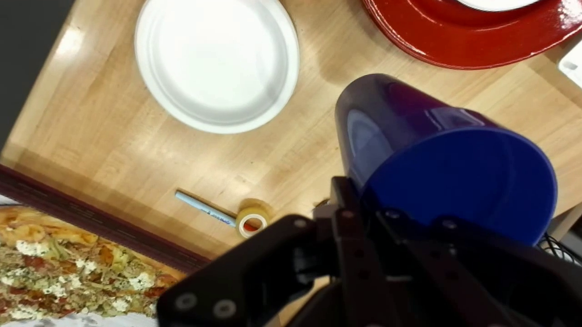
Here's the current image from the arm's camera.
Euclidean the blue cup at 447,156–point 258,256 (millimetres):
140
distance from camera to the blue cup at 447,156 (millimetres):
193
point 319,103 camera distance (millimetres):
360
point 377,260 depth (from camera) (millimetres):
94
point 319,103 to point 468,95 dist (millimetres):
158
